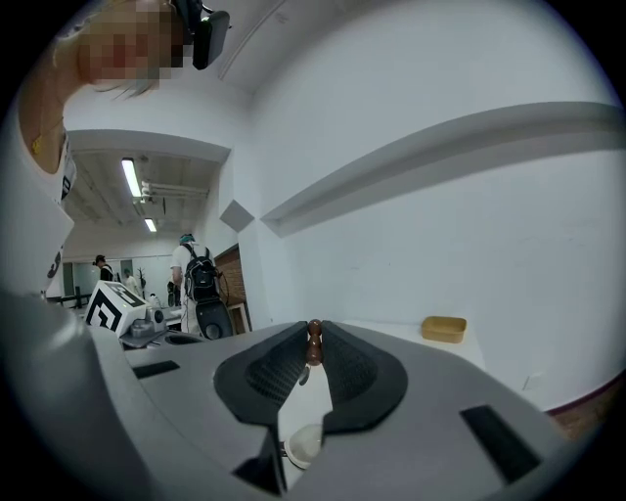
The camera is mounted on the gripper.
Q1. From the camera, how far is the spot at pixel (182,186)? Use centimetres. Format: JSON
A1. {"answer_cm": 232.8}

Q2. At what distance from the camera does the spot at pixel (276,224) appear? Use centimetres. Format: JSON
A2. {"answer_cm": 115.9}

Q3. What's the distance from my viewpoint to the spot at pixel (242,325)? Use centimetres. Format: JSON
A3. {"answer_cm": 188.9}

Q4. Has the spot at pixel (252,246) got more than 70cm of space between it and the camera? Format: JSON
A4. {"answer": true}

